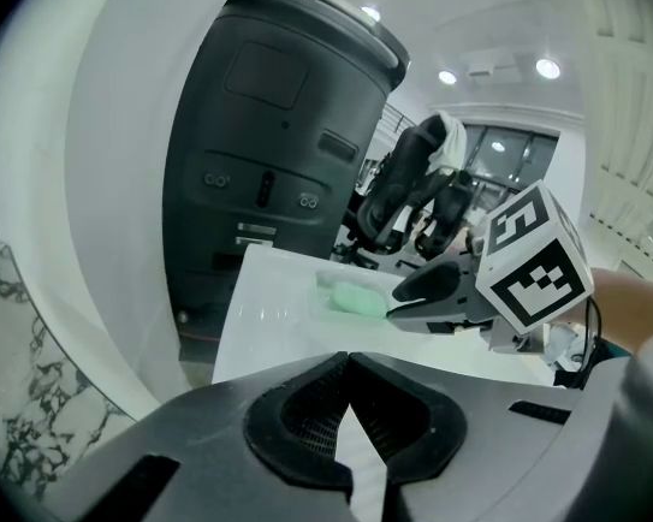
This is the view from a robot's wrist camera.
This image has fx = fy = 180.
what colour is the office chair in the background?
black

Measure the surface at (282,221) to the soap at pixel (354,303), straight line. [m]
0.320

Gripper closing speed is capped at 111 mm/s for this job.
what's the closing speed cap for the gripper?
111 mm/s

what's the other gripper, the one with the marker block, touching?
a pale green bar-like object

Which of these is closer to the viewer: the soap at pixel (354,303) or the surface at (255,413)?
surface at (255,413)

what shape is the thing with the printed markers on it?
a cube

